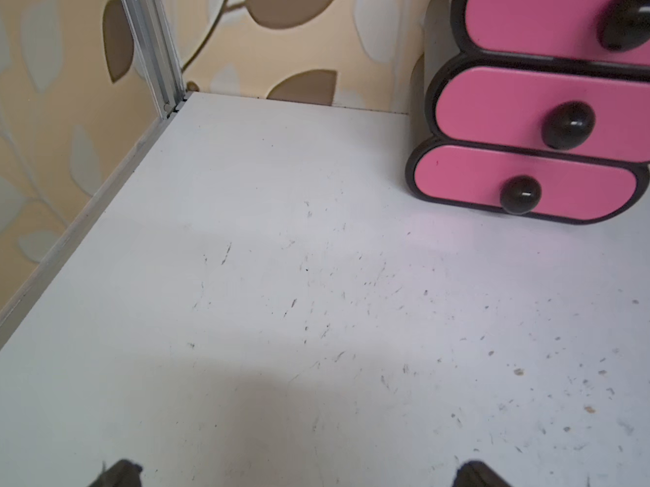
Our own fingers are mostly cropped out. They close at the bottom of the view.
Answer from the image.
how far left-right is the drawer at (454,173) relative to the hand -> right by 0.138 metres
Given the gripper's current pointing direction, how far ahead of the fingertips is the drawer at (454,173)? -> 0.247 metres
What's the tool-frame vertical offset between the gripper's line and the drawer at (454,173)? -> up by 0.043 metres
